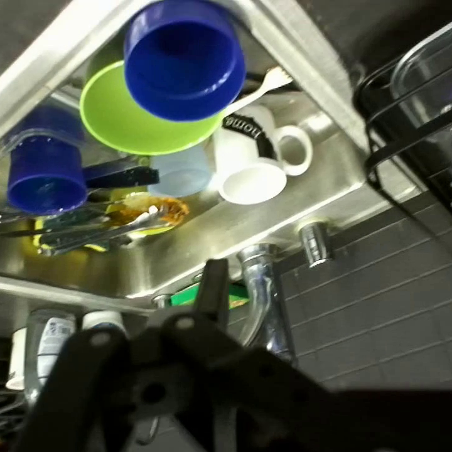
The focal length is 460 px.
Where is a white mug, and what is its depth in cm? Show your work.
Location: (253, 168)
Endpoints: (214, 159), (312, 148)
Size in the image = √((312 - 214)² + (159 - 148)²) = 99 px
True size ≈ 12.5 cm
Depth = focal length × true size / size in the image = 460 × 12.5 / 99 = 58.1 cm
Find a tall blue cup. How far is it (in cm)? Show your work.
Location: (184, 57)
Endpoints: (124, 60), (243, 60)
Size in the image = 243 - 124 = 119 px
True size ≈ 9.2 cm
Depth = focal length × true size / size in the image = 460 × 9.2 / 119 = 35.6 cm
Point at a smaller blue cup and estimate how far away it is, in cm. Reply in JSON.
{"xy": [47, 192], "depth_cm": 49.9}
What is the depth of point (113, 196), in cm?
63.0
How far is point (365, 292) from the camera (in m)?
0.681
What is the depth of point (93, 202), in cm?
61.4
